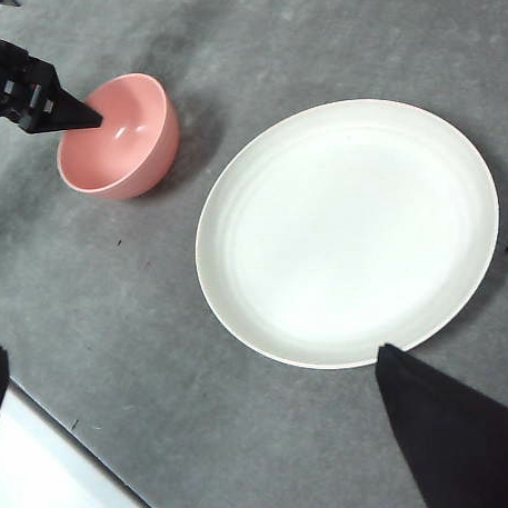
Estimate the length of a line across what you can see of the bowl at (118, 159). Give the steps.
Actual size ≈ 11.6 cm
Edge pixels: (89, 192), (160, 83)
Apparent size = sqrt((160 - 89)^2 + (192 - 83)^2) = 130 px
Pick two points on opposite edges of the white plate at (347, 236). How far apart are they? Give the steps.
Actual size ≈ 20.1 cm
Edge pixels: (202, 288), (491, 178)
Apparent size = sqrt((491 - 202)^2 + (288 - 178)^2) = 309 px
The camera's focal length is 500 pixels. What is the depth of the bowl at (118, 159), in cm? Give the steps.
Distance = focal length * actual size / apparent size = 500 * 11.6 / 130 = 44.6 cm
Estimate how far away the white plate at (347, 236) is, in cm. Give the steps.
Distance = focal length * actual size / apparent size = 500 * 20.1 / 309 = 32.5 cm
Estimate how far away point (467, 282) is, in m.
0.294
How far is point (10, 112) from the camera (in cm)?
43.6
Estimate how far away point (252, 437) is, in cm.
33.1
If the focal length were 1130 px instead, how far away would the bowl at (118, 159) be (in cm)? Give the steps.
Distance = focal length * actual size / apparent size = 1130 * 11.6 / 130 = 100.8 cm
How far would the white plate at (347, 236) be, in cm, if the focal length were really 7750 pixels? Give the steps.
Distance = focal length * actual size / apparent size = 7750 * 20.1 / 309 = 504.1 cm
